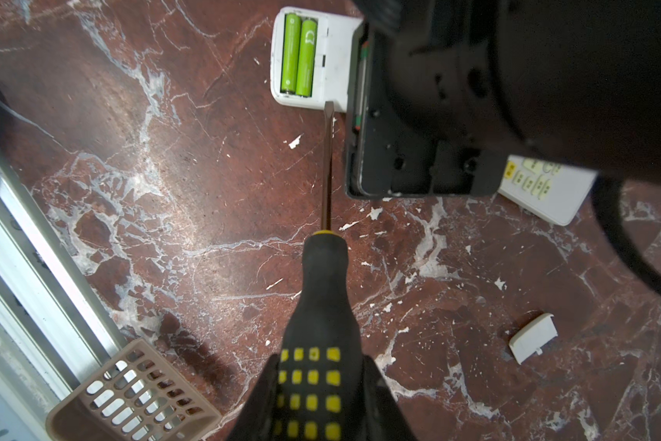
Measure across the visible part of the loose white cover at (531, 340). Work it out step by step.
Real span ≈ 5.0 cm
Opposite edges: (512, 353), (554, 325)
Span in pixels = √((554 − 512)² + (353 − 325)²) = 50 px
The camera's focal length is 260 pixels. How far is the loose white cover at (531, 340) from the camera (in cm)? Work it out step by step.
Distance = focal length × real span ÷ span in pixels = 260 × 5.0 ÷ 50 = 26.0 cm
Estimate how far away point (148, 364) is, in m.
0.209
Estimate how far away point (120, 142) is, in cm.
17.9
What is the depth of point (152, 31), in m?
0.170
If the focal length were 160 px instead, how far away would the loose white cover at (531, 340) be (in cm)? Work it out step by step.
Distance = focal length × real span ÷ span in pixels = 160 × 5.0 ÷ 50 = 16.0 cm
